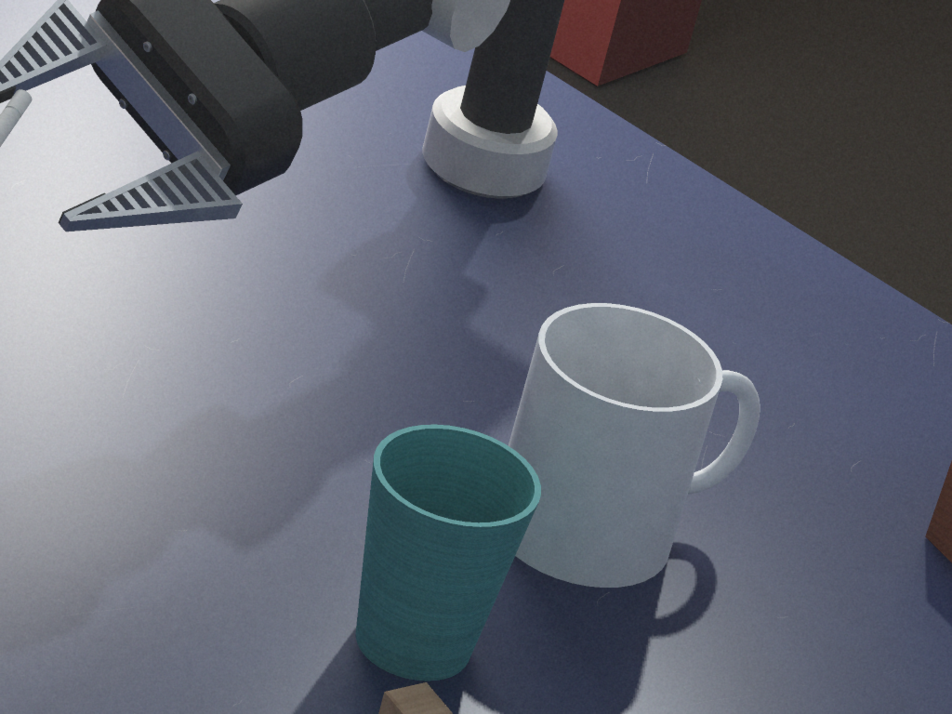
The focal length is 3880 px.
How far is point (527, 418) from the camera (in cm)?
181.8
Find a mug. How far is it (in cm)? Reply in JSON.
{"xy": [617, 448], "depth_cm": 179.1}
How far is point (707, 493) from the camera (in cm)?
192.2
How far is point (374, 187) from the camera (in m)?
2.100
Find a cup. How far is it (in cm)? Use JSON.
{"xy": [438, 546], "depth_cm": 169.3}
